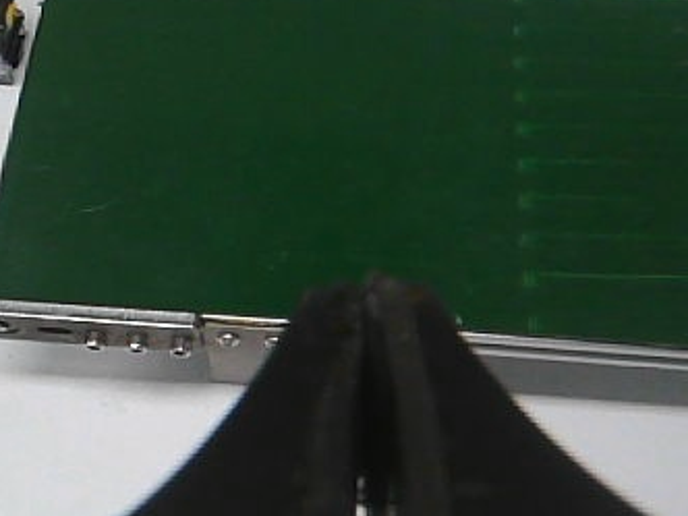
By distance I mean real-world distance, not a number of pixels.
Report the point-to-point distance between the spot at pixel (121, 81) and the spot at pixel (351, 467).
about 30.6 centimetres

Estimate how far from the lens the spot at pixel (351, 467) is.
about 9.9 centimetres

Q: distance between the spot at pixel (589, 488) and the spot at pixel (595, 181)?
about 31.1 centimetres

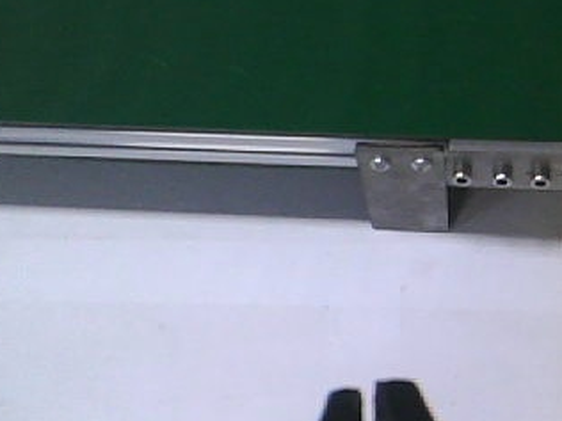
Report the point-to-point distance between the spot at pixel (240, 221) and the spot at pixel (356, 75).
about 9.5 centimetres

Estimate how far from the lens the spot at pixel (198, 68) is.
about 34.6 centimetres

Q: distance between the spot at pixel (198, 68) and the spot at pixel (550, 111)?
about 13.5 centimetres

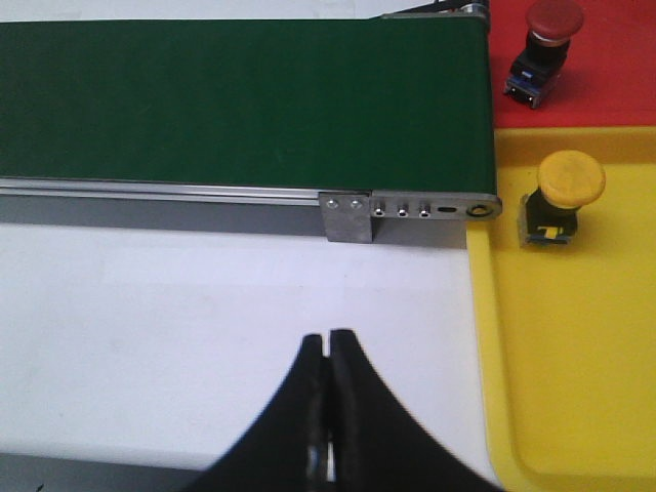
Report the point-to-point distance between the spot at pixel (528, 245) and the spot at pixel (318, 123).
about 17.1 centimetres

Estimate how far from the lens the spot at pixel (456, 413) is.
about 31.8 centimetres

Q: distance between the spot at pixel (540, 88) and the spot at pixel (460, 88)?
about 8.8 centimetres

